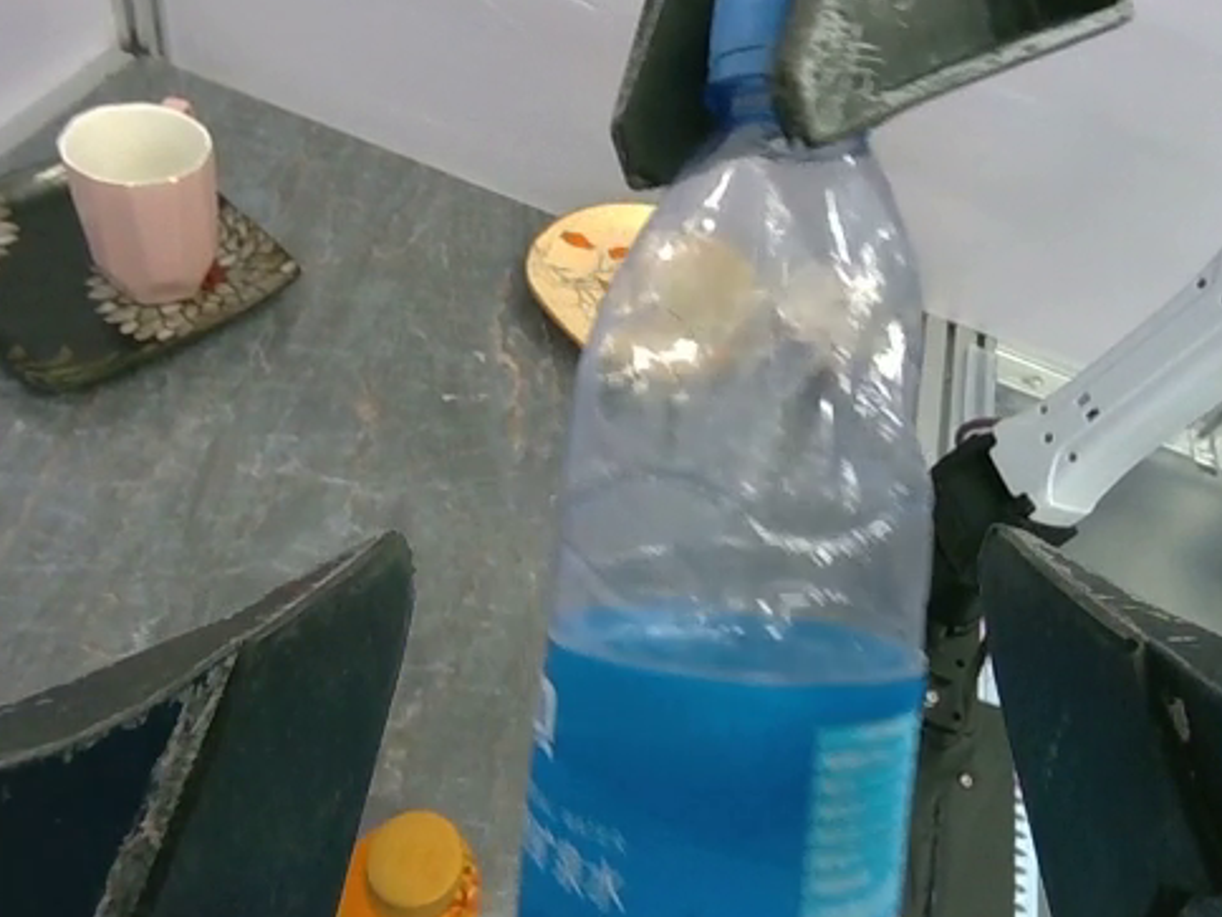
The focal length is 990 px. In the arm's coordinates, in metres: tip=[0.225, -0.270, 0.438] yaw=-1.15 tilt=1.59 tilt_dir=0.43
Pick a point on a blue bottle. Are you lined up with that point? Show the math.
Blue bottle: at (715, 842)
Spot straight below the gripper: (693, 541)
Gap right in the image ≈ 0.008 m
Gap up in the image ≈ -0.038 m
Image right, in the arm's axes = (cos(yaw), sin(yaw)) = (cos(-1.15), sin(-1.15)) = (0.408, -0.913)
Image up, in the arm's axes = (-sin(yaw), cos(yaw)) = (0.913, 0.408)
Move = gap right × image right + gap up × image up = 0.008 × (0.408, -0.913) + (-0.038) × (0.913, 0.408) = (-0.031, -0.023) m
Goal = tip + move = (0.225, -0.270) + (-0.031, -0.023) = (0.194, -0.293) m
Distance to move = √((-0.031)² + (-0.023)²) = 0.039 m
Lined up (within 0.02 m)? 0.039 ≥ 0.02, so no
